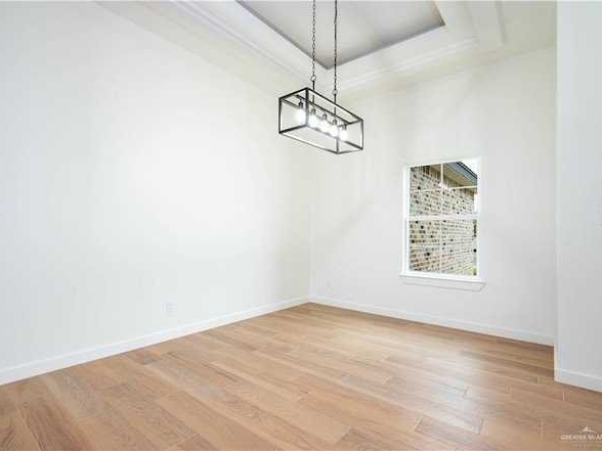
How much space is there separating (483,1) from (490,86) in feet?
3.69

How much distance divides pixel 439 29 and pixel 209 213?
3.08 meters

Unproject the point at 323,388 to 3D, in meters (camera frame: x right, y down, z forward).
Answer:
(0.15, 1.15, 2.30)

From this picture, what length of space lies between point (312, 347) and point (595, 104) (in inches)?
115

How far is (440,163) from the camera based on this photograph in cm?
406

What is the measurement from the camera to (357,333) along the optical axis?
3567 mm

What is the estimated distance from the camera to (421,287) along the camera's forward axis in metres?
4.07

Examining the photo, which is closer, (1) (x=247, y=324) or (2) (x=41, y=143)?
(2) (x=41, y=143)

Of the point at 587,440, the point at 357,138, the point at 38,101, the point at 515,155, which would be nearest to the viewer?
the point at 587,440

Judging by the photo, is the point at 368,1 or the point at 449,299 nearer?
the point at 368,1

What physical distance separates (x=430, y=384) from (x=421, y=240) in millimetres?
2201

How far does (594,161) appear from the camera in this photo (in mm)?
2347

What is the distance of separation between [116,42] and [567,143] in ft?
12.5

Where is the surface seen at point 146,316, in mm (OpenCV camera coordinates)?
(-1503, 887, 3117)

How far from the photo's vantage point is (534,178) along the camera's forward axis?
341 cm

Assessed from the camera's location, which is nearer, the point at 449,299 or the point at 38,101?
the point at 38,101

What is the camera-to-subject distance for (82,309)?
2.67 meters

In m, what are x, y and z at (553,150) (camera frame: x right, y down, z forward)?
(2.51, -0.75, 3.32)

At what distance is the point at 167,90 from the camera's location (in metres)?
3.27

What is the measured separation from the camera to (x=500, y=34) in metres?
3.16

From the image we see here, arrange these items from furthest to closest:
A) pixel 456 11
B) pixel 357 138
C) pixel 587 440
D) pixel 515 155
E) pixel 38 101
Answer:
pixel 357 138
pixel 515 155
pixel 456 11
pixel 38 101
pixel 587 440

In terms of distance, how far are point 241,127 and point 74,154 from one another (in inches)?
75.9

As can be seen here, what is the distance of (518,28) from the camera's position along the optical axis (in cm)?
310
